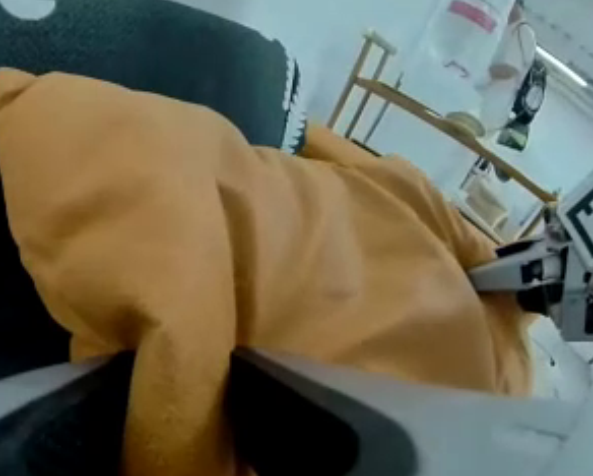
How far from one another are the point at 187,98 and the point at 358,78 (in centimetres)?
60.4

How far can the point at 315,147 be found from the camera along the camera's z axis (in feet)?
1.88

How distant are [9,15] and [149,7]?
154 millimetres

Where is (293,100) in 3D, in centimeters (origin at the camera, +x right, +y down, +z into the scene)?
(0.5, -25.1, 55.1)

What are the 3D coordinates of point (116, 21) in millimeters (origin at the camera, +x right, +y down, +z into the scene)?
(-144, -195, 199)

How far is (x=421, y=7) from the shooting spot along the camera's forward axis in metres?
1.25

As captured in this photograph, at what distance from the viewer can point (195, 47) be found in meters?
0.30

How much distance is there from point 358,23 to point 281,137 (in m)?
0.54

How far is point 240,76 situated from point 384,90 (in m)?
0.48

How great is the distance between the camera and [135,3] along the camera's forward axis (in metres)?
0.22

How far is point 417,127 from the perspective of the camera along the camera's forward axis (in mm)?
1936

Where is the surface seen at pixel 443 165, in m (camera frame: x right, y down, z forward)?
(0.943, -0.425, 1.981)

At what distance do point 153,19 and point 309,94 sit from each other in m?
0.64

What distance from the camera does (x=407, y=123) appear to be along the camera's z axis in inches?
76.59

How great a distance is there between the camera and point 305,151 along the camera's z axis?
0.58 m

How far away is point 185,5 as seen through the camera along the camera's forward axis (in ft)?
0.94

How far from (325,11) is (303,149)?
0.34 meters

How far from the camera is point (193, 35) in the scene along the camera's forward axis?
0.29 metres
